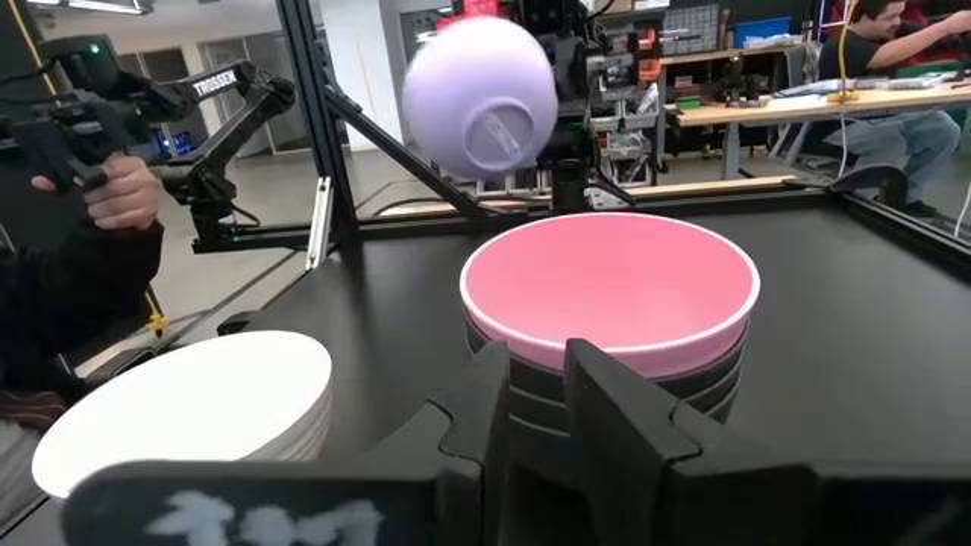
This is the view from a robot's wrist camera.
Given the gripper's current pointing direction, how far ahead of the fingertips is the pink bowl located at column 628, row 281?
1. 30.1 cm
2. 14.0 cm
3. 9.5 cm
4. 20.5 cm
4
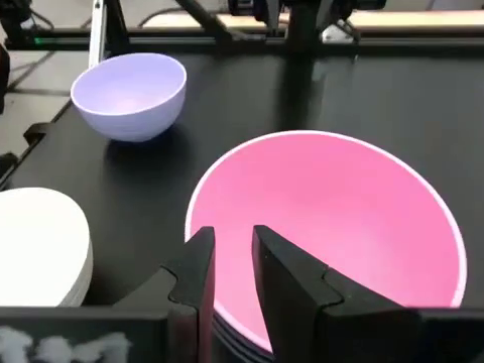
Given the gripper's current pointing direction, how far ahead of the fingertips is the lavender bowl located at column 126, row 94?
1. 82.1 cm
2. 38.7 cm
2
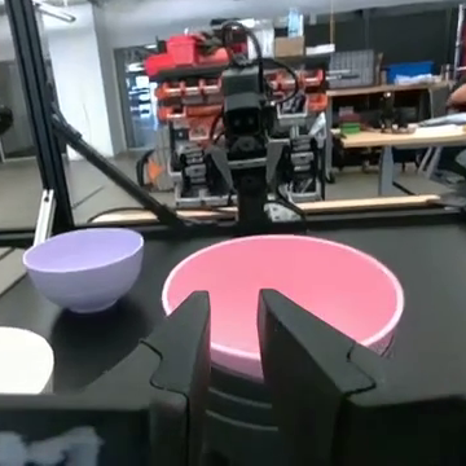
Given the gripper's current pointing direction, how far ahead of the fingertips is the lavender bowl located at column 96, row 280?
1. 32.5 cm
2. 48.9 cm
1
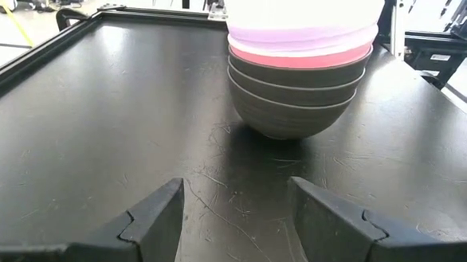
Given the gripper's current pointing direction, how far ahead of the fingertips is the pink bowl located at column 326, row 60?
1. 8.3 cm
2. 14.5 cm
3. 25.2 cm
2
